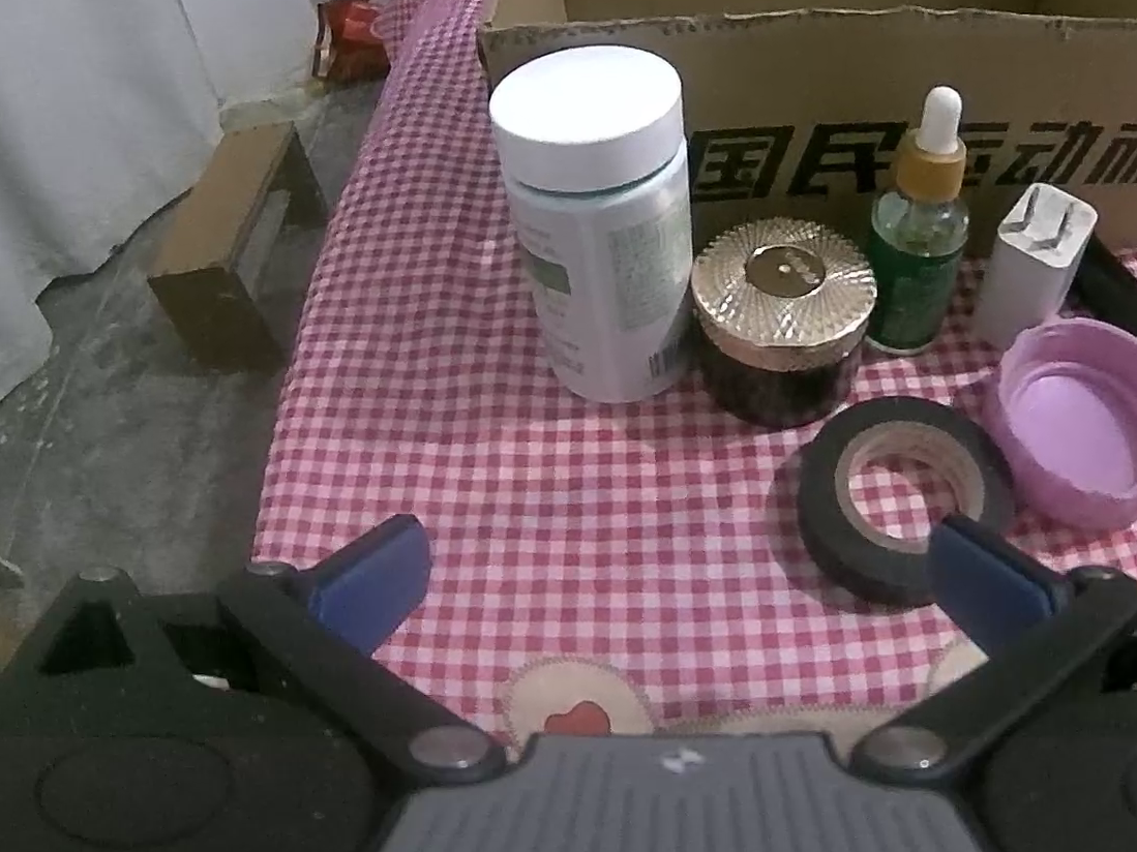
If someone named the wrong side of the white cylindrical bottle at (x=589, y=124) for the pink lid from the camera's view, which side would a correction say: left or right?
right
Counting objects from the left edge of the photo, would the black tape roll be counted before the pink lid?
yes
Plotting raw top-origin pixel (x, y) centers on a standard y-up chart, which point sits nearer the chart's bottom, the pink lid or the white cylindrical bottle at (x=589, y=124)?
the white cylindrical bottle
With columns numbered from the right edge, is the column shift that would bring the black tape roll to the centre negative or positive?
positive
